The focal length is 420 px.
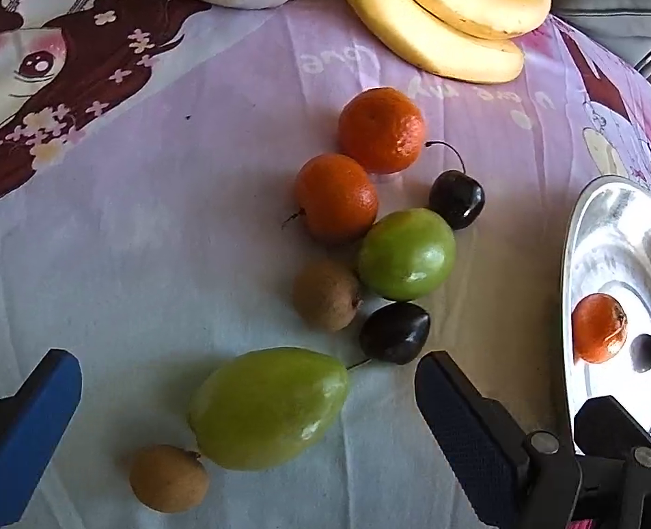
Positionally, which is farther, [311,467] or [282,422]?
[311,467]

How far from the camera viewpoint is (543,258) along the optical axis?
21.5cm

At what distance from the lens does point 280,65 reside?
0.663ft

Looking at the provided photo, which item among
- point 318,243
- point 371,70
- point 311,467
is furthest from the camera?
point 371,70

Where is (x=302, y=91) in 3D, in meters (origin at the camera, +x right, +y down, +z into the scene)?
(-0.010, -0.087, 0.199)

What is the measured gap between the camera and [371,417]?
15.7 centimetres

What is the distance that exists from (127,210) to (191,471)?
10.3 cm

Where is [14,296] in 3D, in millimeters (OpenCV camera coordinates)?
(-116, 14, 126)

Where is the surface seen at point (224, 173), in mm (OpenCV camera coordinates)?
(-43, -39, 172)

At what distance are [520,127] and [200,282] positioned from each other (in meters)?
0.226

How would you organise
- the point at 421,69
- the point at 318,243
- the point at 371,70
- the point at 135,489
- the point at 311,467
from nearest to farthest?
the point at 135,489 < the point at 311,467 < the point at 318,243 < the point at 371,70 < the point at 421,69

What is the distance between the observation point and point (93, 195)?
150 millimetres

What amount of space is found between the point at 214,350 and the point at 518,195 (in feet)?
0.613

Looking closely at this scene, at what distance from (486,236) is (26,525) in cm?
24.0

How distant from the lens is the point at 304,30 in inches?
8.60

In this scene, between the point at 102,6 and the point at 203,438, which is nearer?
the point at 203,438

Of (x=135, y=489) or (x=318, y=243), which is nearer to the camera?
(x=135, y=489)

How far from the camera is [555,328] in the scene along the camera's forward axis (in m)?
0.202

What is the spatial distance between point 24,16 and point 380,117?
0.212 metres

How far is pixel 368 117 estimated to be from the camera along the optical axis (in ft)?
0.575

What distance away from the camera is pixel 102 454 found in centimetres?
11.9

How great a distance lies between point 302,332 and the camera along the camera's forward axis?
159 millimetres

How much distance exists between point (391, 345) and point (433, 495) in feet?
0.223
